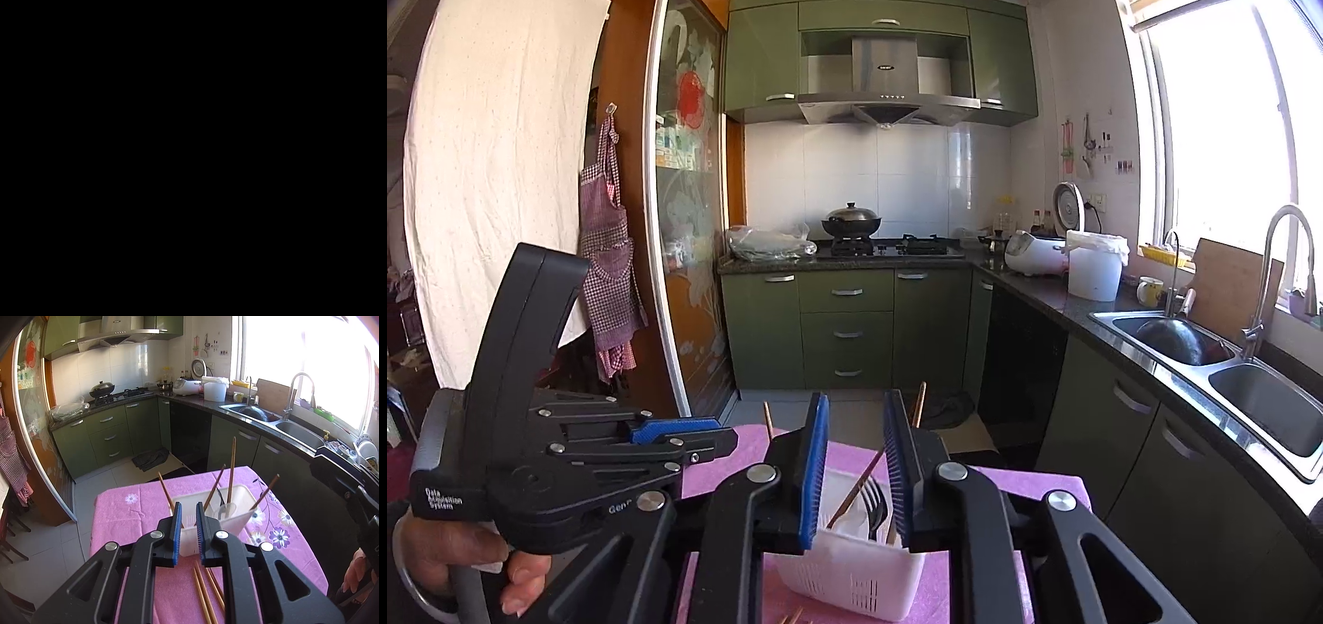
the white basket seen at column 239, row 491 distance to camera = 258 mm
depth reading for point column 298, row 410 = 856 mm
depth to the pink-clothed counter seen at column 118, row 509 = 388 mm
